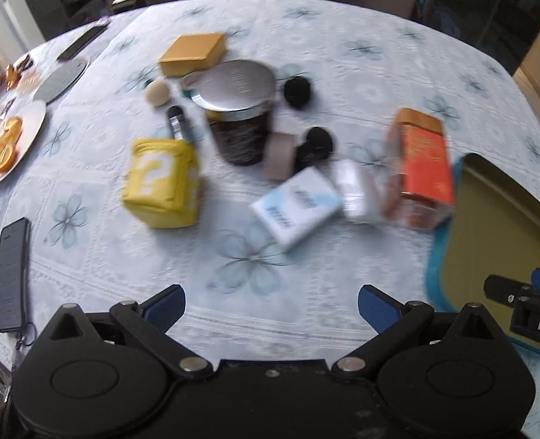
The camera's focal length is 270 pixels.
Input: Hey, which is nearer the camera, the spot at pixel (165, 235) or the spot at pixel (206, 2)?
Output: spot at pixel (165, 235)
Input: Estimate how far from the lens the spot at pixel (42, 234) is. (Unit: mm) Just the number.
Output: 271
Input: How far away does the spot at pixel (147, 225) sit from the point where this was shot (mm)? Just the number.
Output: 273
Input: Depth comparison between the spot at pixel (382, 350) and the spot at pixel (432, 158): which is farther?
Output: spot at pixel (432, 158)
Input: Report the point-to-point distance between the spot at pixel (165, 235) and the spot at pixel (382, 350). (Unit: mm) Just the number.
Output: 249
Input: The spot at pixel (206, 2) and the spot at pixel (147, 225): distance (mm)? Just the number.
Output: 589
